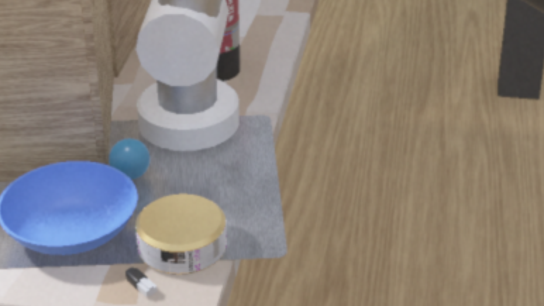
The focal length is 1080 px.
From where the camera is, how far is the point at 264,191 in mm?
1111

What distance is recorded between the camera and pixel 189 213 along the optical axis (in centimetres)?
102.2

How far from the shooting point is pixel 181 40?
1100 mm

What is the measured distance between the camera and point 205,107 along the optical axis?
1.171m

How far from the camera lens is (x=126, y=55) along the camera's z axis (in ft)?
4.348

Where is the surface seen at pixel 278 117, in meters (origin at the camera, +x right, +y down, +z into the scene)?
(0.007, -0.040, 1.234)

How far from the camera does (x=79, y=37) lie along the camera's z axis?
3.409 ft

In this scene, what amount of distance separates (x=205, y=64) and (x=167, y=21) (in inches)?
2.40

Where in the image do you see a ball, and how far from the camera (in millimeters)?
(130,158), 1100 millimeters

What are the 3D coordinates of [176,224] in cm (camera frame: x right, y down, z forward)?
(-8.9, 6.7, 100.8)

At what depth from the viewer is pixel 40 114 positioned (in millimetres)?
1084

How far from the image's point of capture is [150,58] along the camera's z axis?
111.5cm

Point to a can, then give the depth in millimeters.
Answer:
(181, 234), 996 millimeters
